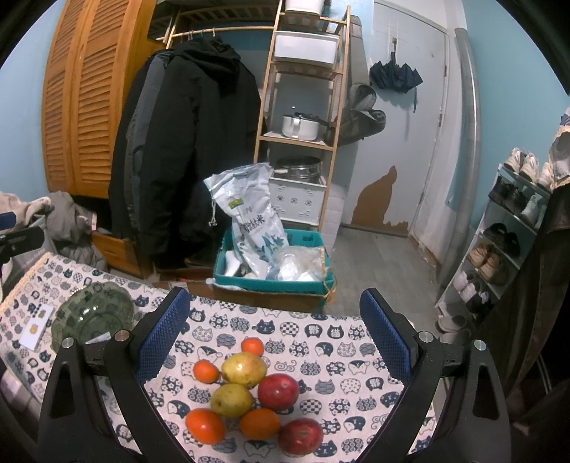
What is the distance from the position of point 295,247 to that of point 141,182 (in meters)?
0.52

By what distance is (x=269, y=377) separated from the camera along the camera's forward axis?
0.31 m

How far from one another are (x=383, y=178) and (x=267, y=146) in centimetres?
106.2

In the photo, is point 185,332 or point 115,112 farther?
point 115,112

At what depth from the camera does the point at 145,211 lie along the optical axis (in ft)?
2.01

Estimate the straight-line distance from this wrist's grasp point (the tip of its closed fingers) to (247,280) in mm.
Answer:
485

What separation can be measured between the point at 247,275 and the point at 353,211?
1.28 m

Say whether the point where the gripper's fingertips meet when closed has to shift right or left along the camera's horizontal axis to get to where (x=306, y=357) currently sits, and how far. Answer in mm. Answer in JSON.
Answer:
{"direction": "right", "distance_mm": 62}

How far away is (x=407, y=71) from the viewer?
96.1 centimetres

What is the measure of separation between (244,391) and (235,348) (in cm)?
12.6

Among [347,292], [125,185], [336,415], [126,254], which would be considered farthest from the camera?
[347,292]

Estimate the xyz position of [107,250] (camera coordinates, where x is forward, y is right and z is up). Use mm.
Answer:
(880, -856, -101)

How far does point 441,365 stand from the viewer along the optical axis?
1.92 inches

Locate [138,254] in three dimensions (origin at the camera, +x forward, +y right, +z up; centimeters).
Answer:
(88.1, -64.3, -11.4)

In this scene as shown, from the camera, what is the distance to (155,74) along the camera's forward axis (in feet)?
1.69

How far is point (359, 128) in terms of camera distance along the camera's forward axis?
0.76 metres

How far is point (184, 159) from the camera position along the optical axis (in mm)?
601

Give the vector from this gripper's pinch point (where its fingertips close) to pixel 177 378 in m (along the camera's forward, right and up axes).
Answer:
(0.174, -0.179, -0.232)

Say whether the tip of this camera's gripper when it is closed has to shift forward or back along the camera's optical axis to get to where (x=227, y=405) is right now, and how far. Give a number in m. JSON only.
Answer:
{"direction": "forward", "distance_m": 0.111}

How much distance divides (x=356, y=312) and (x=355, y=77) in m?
1.06

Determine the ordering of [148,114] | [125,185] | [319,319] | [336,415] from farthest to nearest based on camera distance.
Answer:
[125,185]
[148,114]
[319,319]
[336,415]

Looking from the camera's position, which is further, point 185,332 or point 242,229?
point 242,229

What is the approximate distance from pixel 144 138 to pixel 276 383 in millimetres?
725

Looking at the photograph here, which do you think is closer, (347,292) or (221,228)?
(221,228)

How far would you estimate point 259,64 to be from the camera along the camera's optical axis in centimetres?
86.0

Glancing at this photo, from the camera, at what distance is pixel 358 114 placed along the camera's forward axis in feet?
2.36

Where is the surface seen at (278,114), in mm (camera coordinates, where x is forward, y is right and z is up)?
(973, 16, 566)
